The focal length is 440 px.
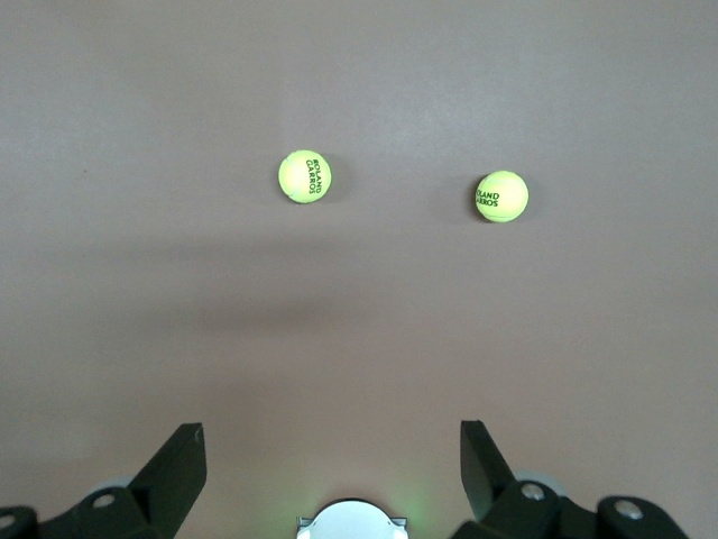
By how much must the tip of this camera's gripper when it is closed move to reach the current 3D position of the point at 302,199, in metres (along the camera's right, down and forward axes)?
(-0.068, -0.155, 0.412)

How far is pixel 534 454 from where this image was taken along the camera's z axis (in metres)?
0.709

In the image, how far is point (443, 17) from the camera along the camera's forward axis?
56.2cm

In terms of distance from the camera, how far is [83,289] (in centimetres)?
64.8

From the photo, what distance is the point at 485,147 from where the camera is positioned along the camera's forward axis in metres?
0.600

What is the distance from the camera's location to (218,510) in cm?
73.7

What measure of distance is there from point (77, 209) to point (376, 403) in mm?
530

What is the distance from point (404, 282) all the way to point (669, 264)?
15.42 inches

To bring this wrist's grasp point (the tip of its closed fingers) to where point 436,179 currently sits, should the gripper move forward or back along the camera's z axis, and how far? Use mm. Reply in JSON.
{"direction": "forward", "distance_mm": 446}

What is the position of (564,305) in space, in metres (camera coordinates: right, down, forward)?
(0.306, 0.052, 0.651)

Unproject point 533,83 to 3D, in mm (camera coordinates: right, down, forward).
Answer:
(231, -253, 580)

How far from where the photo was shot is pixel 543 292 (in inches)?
25.46

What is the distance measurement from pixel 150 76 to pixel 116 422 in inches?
21.07

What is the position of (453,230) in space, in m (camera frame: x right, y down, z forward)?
(0.133, -0.058, 0.626)

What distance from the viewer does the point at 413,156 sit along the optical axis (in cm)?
60.3

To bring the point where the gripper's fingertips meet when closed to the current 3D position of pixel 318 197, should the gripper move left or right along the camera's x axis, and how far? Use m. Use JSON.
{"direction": "left", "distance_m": 0.048}

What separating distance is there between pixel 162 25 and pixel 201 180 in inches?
8.01

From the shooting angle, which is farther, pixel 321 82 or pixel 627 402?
pixel 627 402

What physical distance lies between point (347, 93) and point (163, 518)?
0.559m

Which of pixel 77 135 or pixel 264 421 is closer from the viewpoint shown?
pixel 77 135

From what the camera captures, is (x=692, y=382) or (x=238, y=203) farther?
(x=692, y=382)

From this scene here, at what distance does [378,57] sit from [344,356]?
1.407 feet

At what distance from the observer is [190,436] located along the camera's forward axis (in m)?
0.141

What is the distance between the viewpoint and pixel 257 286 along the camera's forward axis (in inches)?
25.44

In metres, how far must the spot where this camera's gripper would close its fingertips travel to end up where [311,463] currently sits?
0.613
